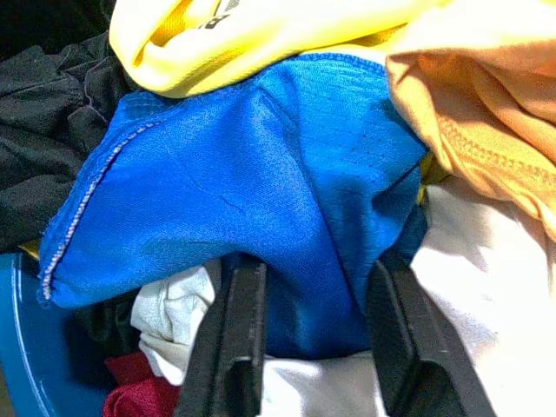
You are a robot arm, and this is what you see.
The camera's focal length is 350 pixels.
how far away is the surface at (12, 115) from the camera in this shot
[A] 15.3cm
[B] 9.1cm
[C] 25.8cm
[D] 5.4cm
[A] 15.3cm

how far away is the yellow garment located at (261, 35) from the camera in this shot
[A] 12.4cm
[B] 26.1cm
[A] 12.4cm

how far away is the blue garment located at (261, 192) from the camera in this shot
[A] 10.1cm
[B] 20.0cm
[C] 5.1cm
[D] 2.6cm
[A] 10.1cm

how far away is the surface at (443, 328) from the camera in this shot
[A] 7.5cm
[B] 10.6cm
[A] 7.5cm

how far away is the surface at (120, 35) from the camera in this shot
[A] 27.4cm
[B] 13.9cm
[B] 13.9cm

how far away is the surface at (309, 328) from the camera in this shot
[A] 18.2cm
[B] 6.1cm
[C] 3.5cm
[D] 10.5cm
[D] 10.5cm

